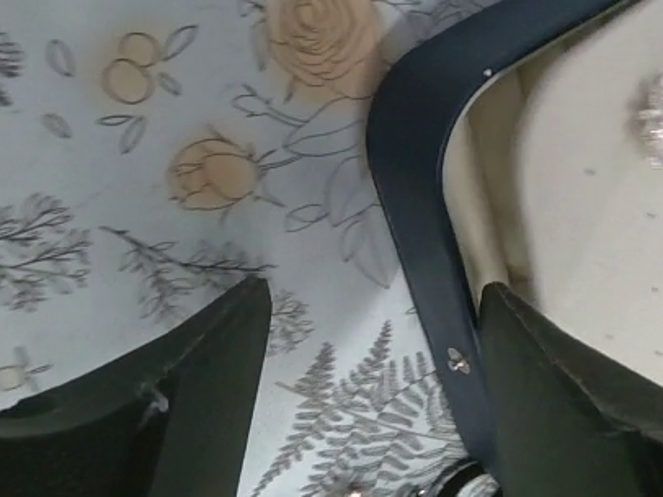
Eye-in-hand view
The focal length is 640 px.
- In terms of distance from the camera, by what margin does the spot at (404, 363) exceed the spot at (645, 26)?
- 6.5 centimeters
- So how far away from us is the spot at (242, 282) in this picture?
- 14.6 centimeters
- Which is at a greater distance from the camera, the spot at (508, 15) or the spot at (201, 378)?
- the spot at (508, 15)
- Depth estimate for the spot at (15, 125), please.
- 11.5 centimeters
- Find the distance between the spot at (237, 247) and the camera.
- 14.6 centimeters
- How far from the spot at (508, 15) is the spot at (237, 247)?
- 8.0 centimeters
- How far is the spot at (201, 378) away from the spot at (404, 363)?
- 9.7 centimeters
